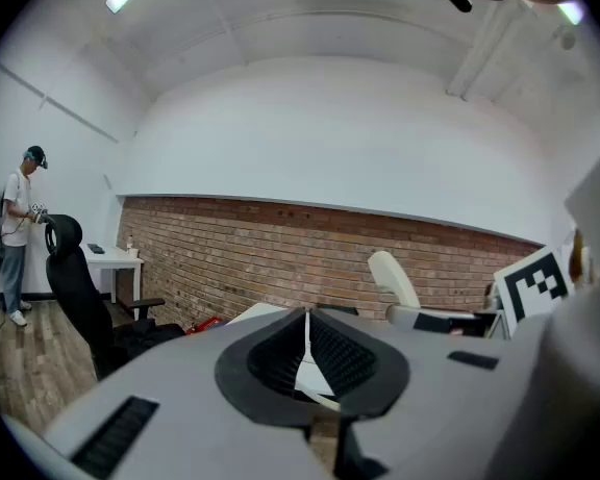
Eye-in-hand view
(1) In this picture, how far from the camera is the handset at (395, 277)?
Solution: around 7.0 in
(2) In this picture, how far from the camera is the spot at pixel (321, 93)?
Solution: around 37.6 in
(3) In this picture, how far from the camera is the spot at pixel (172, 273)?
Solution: around 47.3 in
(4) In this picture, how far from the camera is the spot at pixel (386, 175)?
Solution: around 32.5 in
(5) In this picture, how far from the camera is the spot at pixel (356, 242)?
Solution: around 38.4 in
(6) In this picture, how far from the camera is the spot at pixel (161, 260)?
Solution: around 48.9 in
